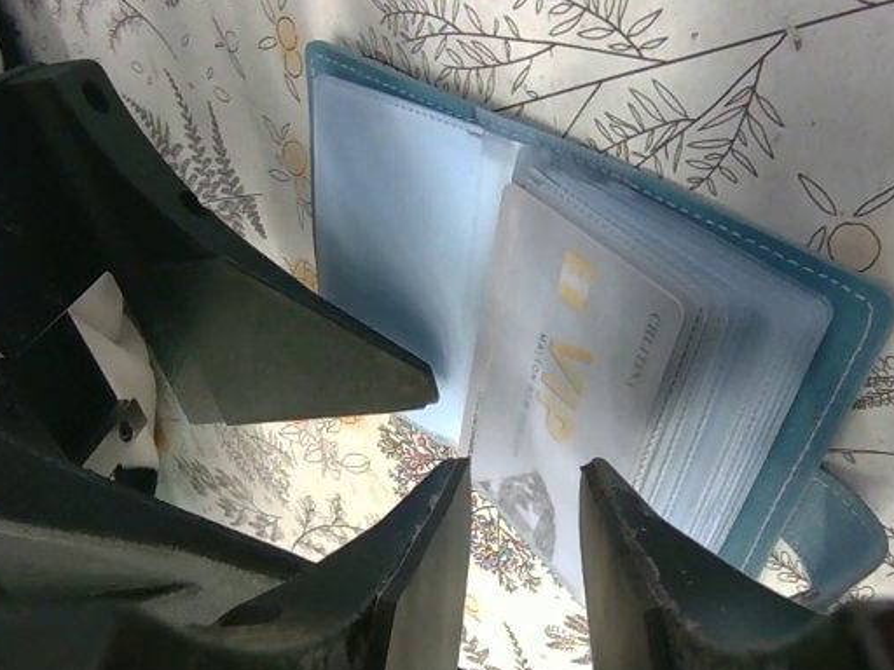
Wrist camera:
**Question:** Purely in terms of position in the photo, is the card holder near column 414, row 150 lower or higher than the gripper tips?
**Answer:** Higher.

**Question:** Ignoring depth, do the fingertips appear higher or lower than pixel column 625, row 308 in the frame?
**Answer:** Lower.

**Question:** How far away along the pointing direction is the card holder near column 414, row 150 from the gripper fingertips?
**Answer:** Around 8.4 centimeters.

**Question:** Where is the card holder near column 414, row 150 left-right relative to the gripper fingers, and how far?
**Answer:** Left: 2.8 centimeters.

